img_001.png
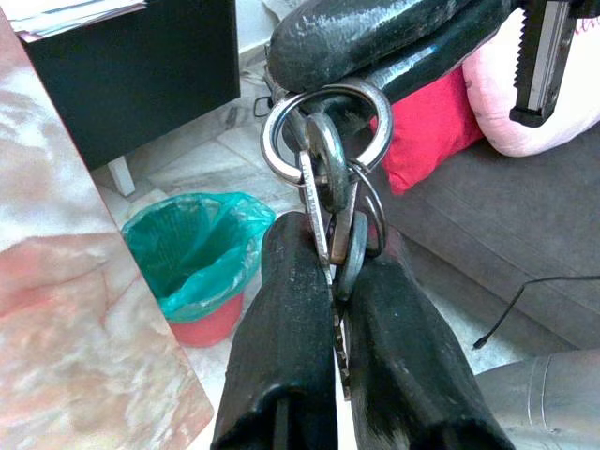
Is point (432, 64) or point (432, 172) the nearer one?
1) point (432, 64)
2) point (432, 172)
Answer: 1)
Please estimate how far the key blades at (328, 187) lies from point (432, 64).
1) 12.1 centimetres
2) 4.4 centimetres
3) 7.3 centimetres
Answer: 2)
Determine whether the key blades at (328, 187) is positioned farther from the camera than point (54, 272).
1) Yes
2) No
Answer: 2)
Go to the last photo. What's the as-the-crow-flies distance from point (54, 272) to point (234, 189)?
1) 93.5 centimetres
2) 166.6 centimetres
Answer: 1)
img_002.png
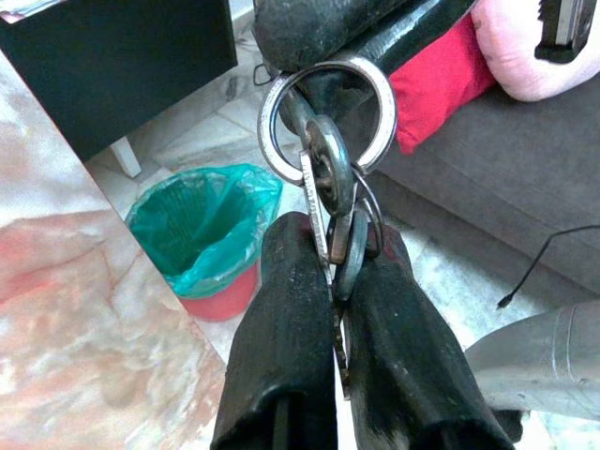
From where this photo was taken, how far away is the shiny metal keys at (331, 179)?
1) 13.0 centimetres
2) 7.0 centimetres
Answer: 2)
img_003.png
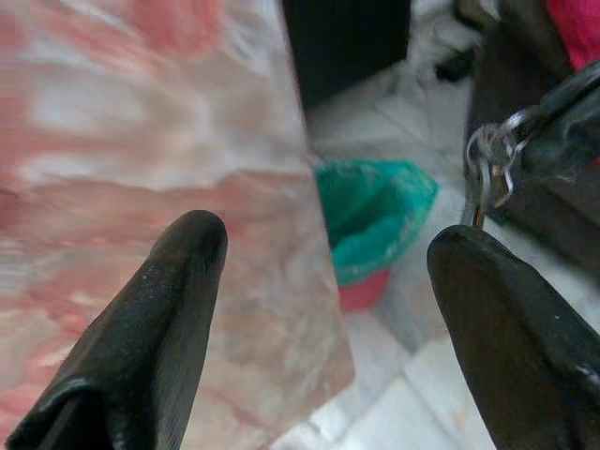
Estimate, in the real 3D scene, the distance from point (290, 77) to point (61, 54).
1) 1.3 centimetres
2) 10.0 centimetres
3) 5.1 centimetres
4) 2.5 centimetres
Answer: 2)
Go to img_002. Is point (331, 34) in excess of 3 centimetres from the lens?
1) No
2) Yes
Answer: 2)
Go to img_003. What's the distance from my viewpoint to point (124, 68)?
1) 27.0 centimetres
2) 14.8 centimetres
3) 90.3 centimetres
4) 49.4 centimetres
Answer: 2)
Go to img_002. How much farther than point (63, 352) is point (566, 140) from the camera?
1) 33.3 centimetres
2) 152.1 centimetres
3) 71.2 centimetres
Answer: 1)
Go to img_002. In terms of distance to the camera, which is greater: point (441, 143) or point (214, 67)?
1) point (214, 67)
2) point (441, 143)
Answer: 1)
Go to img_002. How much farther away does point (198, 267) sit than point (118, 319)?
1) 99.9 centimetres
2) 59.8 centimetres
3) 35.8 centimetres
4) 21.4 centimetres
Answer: 3)
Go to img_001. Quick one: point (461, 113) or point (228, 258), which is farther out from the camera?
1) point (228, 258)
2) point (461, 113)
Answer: 1)
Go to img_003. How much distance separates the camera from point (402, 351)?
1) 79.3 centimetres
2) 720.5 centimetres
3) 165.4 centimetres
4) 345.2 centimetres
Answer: 1)
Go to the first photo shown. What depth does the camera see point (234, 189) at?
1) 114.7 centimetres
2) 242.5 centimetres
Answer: 1)
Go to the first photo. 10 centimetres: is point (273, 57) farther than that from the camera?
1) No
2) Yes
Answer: 1)
